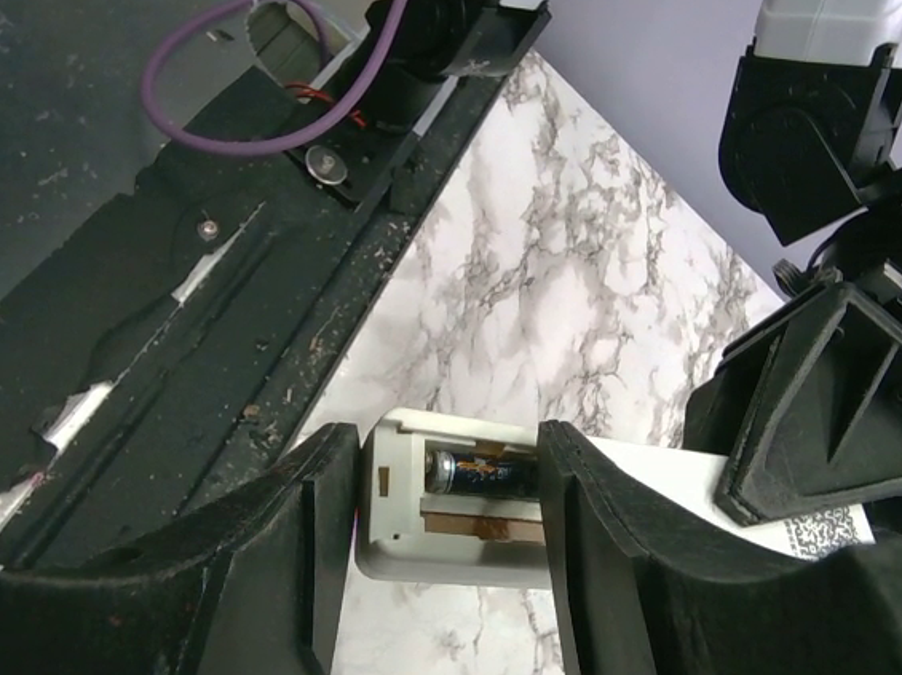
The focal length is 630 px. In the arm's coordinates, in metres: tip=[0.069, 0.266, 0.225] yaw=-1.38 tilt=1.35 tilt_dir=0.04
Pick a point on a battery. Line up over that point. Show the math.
Battery: pixel (454, 473)
Where the gripper would land: (448, 438)
Error right in the image ≈ -0.001 m
Error up in the image ≈ -0.009 m
Image right, in the arm's axes = (cos(yaw), sin(yaw)) = (cos(-1.38), sin(-1.38)) = (0.190, -0.982)
Image up, in the arm's axes = (-sin(yaw), cos(yaw)) = (0.982, 0.190)
Move = error right × image right + error up × image up = -0.001 × (0.190, -0.982) + (-0.009) × (0.982, 0.190) = (-0.009, -0.001) m
New position = tip + move = (0.069, 0.266) + (-0.009, -0.001) = (0.060, 0.265) m
Length of the move = √((-0.009)² + (-0.001)²) = 0.009 m
Lined up before the move (within 0.02 m)? 0.009 < 0.02, so yes
